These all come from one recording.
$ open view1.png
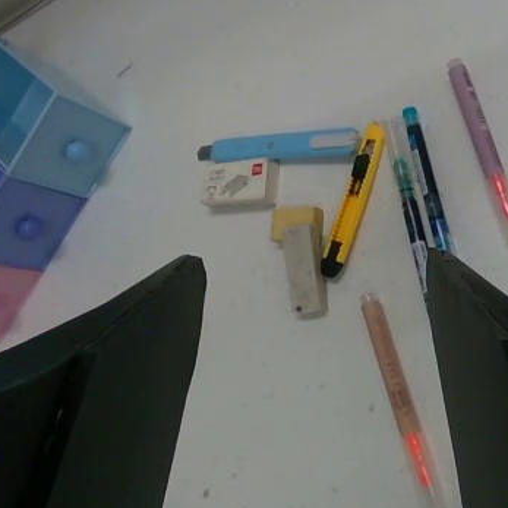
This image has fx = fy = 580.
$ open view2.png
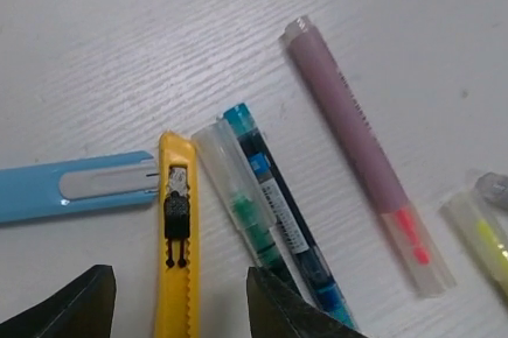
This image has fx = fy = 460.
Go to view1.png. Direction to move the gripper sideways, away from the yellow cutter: left.
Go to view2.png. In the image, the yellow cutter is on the left.
